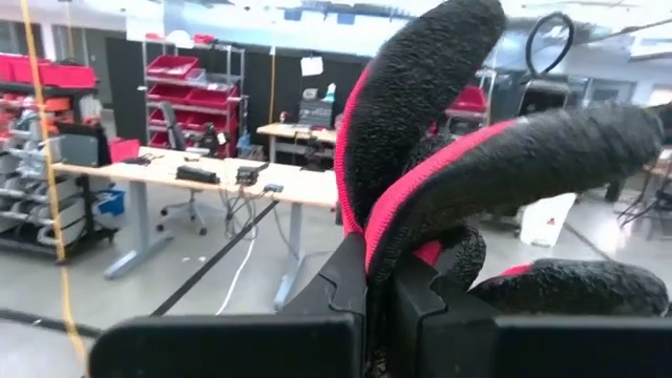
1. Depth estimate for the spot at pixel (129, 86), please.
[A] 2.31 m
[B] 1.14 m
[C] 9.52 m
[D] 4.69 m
[D] 4.69 m
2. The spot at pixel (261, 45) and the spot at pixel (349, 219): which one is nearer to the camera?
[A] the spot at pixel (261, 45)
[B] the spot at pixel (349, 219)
[B] the spot at pixel (349, 219)
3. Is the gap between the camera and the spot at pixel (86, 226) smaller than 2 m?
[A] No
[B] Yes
[A] No
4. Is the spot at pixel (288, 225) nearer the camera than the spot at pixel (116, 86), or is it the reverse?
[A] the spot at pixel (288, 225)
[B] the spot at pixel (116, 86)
[A] the spot at pixel (288, 225)
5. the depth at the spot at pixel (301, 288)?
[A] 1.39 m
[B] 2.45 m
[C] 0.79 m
[B] 2.45 m
